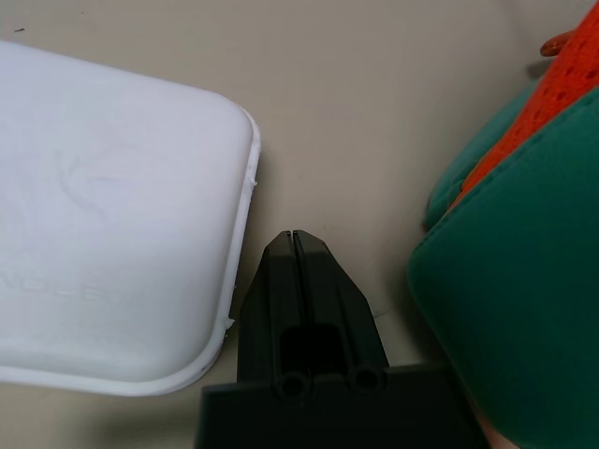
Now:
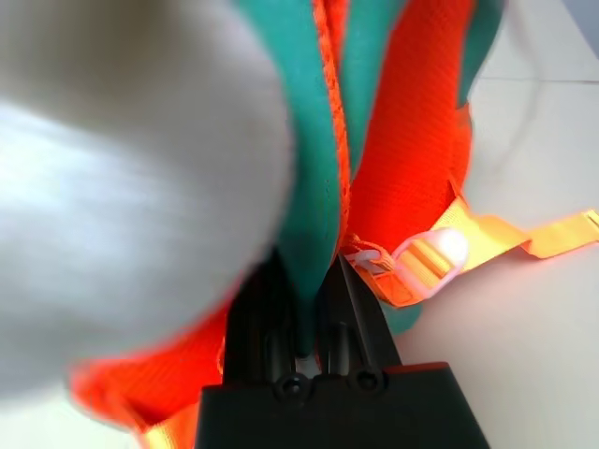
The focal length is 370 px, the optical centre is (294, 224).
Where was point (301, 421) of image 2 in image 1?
on the gripper
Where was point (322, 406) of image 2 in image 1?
on the gripper
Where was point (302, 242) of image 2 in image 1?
moved
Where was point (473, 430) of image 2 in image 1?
on the gripper
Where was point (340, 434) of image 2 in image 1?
on the gripper
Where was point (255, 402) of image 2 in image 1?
on the gripper
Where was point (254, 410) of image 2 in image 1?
on the gripper
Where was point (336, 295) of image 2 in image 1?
on the gripper
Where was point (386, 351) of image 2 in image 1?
on the gripper
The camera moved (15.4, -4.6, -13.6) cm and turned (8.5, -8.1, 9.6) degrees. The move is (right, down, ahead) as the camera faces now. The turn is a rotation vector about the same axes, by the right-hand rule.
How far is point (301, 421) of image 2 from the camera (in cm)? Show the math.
Same point in image 1: it moves with the camera, so can't triangulate
Estimated depth ~ 6.2 cm
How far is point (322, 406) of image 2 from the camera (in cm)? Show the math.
Same point in image 1: it moves with the camera, so can't triangulate
Estimated depth ~ 6.4 cm
